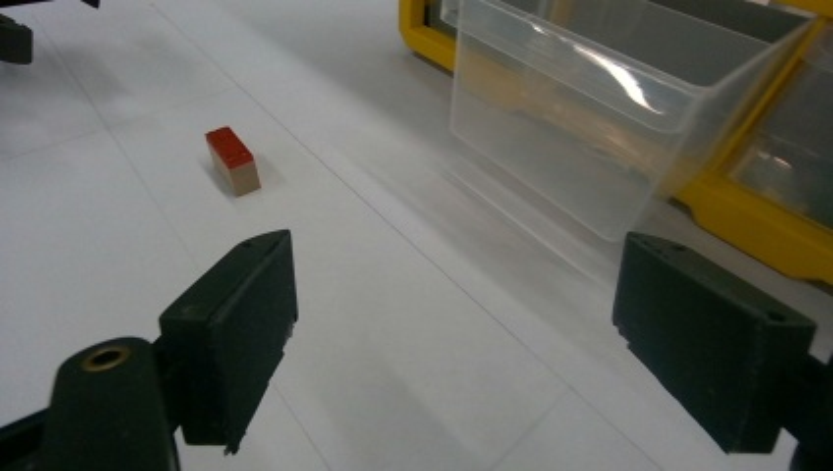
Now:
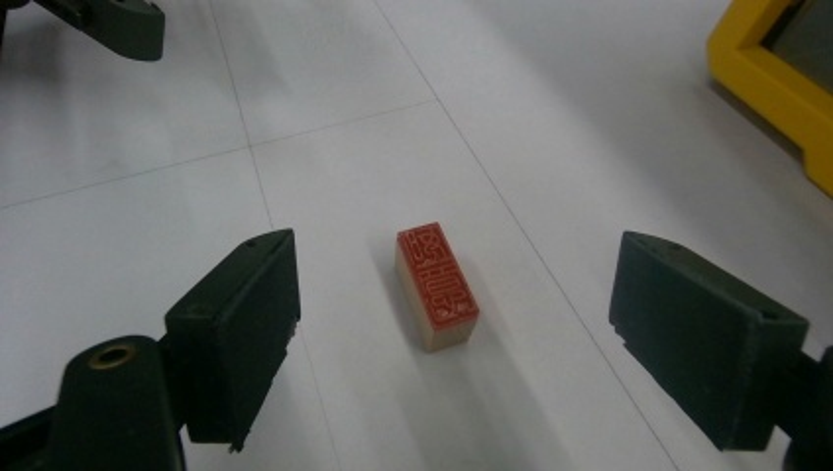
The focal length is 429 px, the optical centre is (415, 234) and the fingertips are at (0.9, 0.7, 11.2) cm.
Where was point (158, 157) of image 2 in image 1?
[38, 140]
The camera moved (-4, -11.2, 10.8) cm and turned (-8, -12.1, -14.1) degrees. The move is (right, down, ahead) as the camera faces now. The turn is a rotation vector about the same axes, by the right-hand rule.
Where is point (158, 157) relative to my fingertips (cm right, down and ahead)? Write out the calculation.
Match in image 1: (38, 140)
Lens distortion: small
With the camera's turn undone = (38, 140) rotated by (8, 12.1, 14.1) degrees = (197, 21)
Disparity in y = 21 - 157 = -136 px
Pixels from centre = 21 - 234 = -213 px
Depth = (focal length × move down - pixels from centre × move ahead) / disparity = (429 × (-11.2) - (-213) × 10.8) / (-136) = (-4804.8 - (-2300.4)) / (-136) = -2504.4 / (-136) = 18.4 cm
Right of the camera ≈ -11.2 cm
Down from the camera ≈ -3.3 cm
From the fingertips = (right, down, depth) - fingertips = (-11.2, -3.3, 18.4) - (0.9, 0.7, 11.2) = (-12.1, -4.0, 7.2) cm
Between the fingers? no
